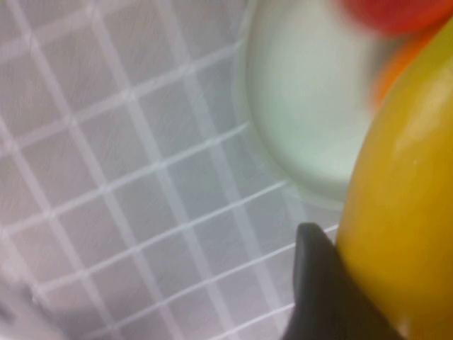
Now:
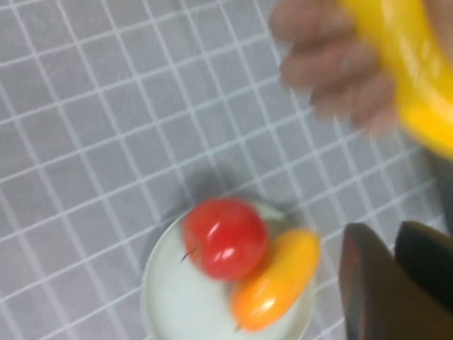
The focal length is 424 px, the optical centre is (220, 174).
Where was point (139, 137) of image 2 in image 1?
out of view
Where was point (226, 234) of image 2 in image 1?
out of view
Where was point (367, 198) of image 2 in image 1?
out of view
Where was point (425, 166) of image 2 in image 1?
out of view
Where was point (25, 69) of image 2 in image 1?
out of view
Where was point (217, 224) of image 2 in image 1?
out of view
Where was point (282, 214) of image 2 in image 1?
out of view
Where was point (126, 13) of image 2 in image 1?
out of view
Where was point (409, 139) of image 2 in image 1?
out of view
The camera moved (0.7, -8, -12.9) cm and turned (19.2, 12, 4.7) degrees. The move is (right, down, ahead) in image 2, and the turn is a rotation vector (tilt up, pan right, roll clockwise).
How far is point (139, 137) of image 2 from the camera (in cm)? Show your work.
Same point in image 1: out of view, so can't triangulate
Estimated depth ≈ 44.3 cm
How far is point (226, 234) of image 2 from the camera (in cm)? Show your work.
Same point in image 1: out of view, so can't triangulate
Estimated depth ≈ 38.9 cm
